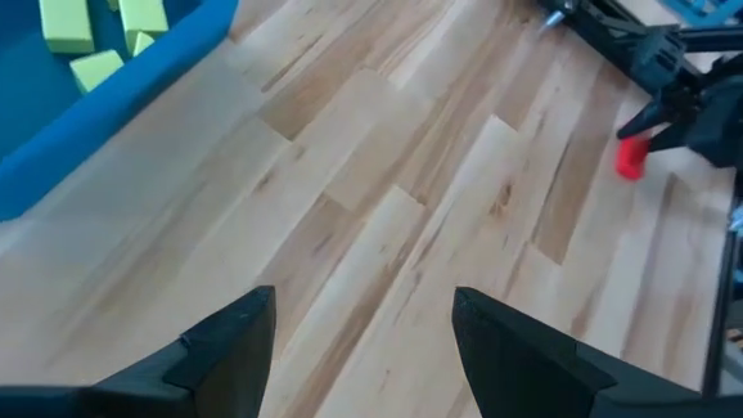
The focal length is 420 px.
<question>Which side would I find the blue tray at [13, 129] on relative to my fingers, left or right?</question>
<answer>left</answer>
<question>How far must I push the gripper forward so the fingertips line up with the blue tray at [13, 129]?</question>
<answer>18.9 centimeters</answer>
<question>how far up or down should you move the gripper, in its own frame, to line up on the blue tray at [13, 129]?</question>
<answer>2.8 centimeters up</answer>
